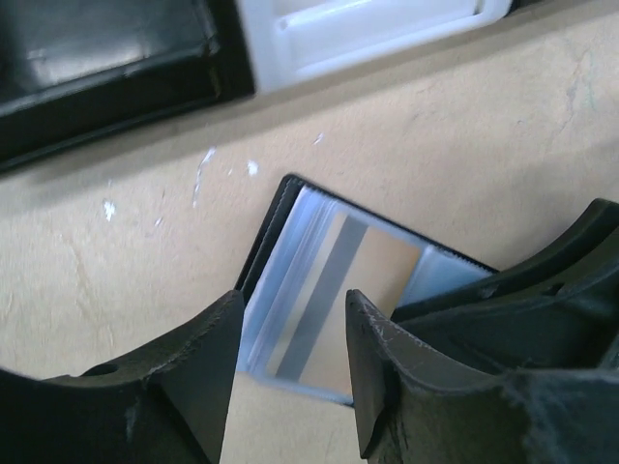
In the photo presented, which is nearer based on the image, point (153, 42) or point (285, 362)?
point (153, 42)

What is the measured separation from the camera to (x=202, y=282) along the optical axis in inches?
7.52

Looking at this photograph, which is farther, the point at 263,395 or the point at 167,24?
the point at 263,395

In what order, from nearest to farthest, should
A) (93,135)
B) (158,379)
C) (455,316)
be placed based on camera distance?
(158,379) < (93,135) < (455,316)

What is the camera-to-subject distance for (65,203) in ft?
0.576

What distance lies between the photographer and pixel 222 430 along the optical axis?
0.369 ft

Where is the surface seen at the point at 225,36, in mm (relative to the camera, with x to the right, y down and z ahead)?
(-31, -70, 132)

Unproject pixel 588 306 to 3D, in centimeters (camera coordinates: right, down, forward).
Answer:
(10.4, 2.7, 14.2)

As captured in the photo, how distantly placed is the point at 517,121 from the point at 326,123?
11.1cm

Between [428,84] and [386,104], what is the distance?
0.027 meters

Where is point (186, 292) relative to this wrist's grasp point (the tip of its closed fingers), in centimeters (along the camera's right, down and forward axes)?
(-5.7, 0.4, 4.2)

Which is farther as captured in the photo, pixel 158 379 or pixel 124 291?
pixel 124 291

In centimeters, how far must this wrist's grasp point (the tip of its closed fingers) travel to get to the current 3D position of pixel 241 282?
5.5

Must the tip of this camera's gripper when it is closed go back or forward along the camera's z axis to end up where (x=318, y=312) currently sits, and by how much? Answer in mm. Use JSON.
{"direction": "forward", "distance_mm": 55}

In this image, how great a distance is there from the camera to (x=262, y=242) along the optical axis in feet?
0.636

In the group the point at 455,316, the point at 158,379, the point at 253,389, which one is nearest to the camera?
the point at 158,379

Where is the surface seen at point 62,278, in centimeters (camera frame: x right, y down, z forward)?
(-12.1, 2.1, 17.9)

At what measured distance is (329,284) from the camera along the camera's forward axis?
0.665 feet

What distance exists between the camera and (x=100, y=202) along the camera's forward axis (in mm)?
178

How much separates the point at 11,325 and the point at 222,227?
0.360 feet

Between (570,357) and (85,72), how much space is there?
24.6 centimetres

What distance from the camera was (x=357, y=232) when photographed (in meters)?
0.202

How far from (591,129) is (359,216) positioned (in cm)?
15.1

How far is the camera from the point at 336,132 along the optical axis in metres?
0.194

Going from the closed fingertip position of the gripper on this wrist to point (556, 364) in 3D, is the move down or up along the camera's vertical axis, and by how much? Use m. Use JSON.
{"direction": "down", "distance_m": 0.030}

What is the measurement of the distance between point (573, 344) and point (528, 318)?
2.0 centimetres

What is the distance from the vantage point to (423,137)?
20.3cm
